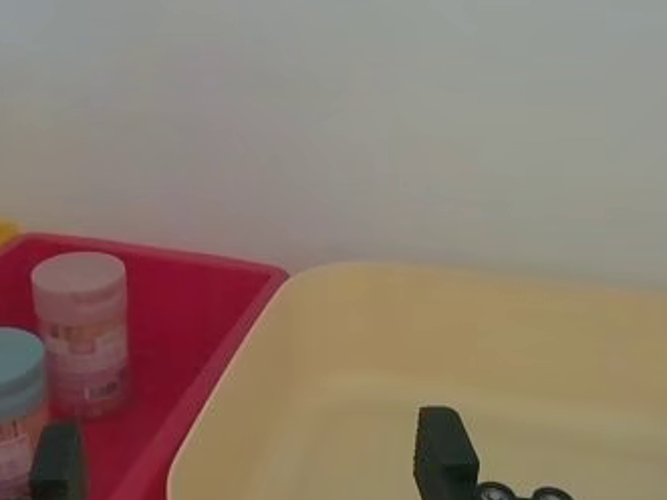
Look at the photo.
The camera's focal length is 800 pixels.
**For this image, determine the depth of the spot at pixel [204, 378].**
0.34 meters

**Depth reading at the spot at pixel [464, 89]?**
0.44 meters

**how far away is the spot at pixel [172, 484] from the camera in this shot**
0.26 meters

**Distance from camera: which is greater, the spot at pixel [474, 71] or the spot at pixel [244, 230]?**
the spot at pixel [244, 230]

**Please verify whether the lens is less than 0.9 meters from the spot at pixel [530, 190]. Write 1 for yes and 0 for no.**
1

**So how far away from us is the spot at pixel [357, 329] in this picture?**
0.44 meters

**How far from the spot at pixel [244, 230] is the spot at pixel [530, 190]?**
0.17 meters

